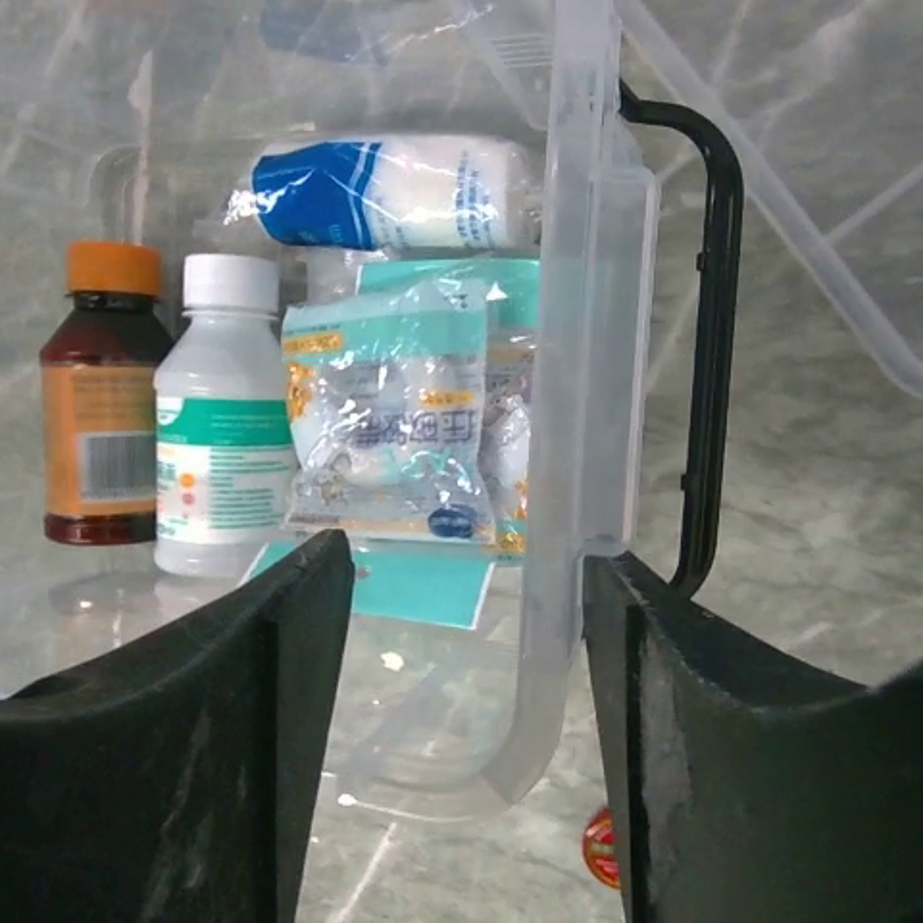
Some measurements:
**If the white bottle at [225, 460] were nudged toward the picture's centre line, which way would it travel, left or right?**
right

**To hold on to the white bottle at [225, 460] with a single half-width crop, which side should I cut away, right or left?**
right

